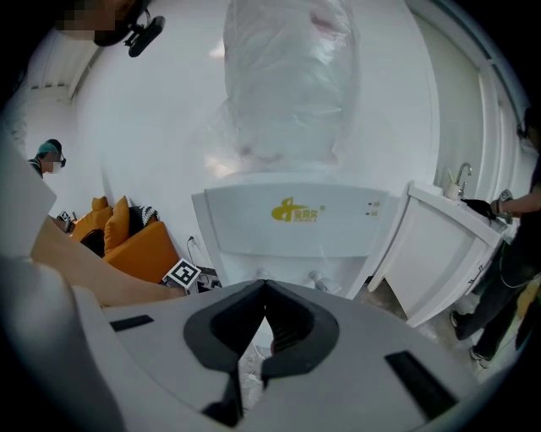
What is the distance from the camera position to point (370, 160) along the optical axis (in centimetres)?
47.1

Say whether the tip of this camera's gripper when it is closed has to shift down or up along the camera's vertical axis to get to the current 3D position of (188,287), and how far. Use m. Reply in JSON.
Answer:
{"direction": "down", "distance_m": 0.112}

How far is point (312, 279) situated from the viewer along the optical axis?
0.237m

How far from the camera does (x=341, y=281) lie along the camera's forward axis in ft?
0.704

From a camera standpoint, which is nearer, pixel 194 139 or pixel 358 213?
pixel 358 213

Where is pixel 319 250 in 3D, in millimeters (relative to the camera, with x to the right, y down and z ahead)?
(69, 48, 167)

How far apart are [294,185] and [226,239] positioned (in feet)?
0.397

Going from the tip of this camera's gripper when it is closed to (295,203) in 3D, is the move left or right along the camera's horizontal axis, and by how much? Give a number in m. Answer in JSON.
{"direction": "right", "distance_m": 0.036}

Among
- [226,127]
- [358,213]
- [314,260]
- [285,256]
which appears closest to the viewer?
[358,213]

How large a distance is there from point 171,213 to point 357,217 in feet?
3.166

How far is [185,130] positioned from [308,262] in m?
0.786

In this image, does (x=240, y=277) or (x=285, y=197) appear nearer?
(x=285, y=197)

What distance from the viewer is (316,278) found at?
22.4 centimetres

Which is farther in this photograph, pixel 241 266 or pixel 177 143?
pixel 177 143

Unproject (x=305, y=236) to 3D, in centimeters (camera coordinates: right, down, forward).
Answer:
(4.5, 2.7, 16.0)

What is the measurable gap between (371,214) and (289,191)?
110 mm

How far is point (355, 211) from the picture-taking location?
137mm

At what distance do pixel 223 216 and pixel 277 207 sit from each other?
73 mm

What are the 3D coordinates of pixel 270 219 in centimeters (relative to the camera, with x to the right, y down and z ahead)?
(0.0, 0.5, 15.6)

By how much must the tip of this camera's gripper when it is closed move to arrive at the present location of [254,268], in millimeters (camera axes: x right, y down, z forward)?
(-22, 48, 124)

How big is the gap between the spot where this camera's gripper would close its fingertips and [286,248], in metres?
0.072

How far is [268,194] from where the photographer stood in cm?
14.3

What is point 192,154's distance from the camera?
1.851 ft

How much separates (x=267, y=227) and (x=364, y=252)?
0.152m

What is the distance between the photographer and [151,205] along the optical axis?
72.5cm

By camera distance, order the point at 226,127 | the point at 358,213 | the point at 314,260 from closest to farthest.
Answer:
the point at 358,213 < the point at 314,260 < the point at 226,127

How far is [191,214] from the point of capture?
0.702 metres
